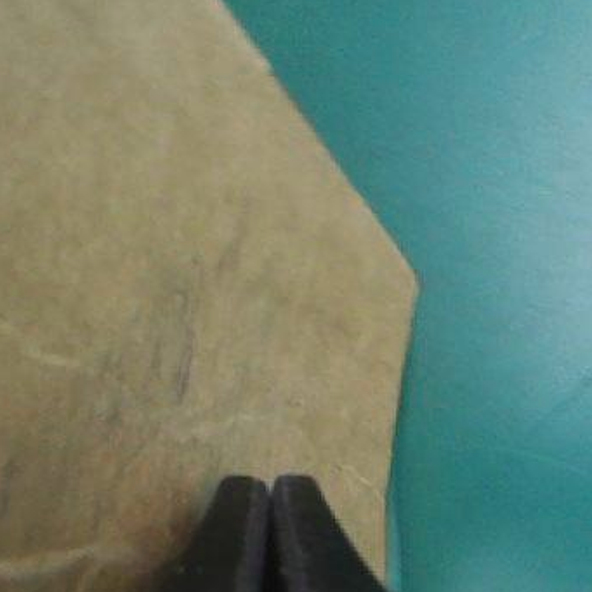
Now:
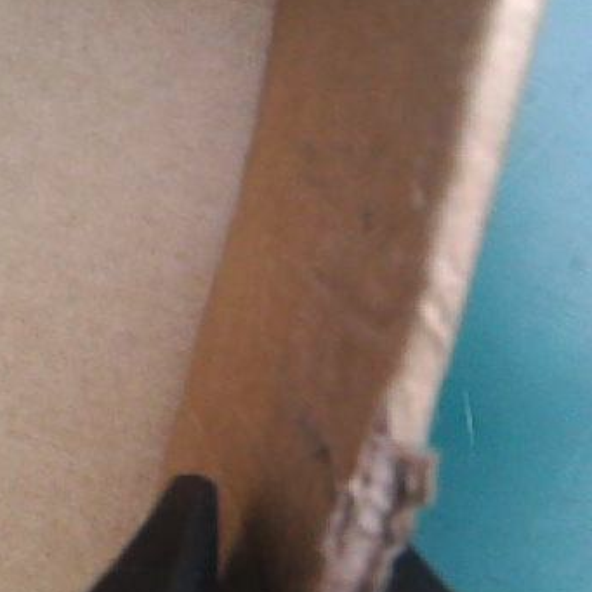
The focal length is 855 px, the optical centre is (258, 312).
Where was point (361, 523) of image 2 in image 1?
moved
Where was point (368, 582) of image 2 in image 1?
moved
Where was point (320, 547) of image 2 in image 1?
moved
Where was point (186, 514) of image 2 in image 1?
on the gripper
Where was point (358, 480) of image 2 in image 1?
moved
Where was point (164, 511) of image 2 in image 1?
on the gripper
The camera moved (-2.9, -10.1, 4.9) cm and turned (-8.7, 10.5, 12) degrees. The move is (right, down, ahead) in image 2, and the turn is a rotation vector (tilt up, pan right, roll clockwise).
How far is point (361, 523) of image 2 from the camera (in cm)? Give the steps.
Same point in image 1: it moved, so can't triangulate
Depth by eye ≈ 8.4 cm
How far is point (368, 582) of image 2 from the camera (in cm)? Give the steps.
Same point in image 1: it moved, so can't triangulate
Depth by eye ≈ 8.7 cm
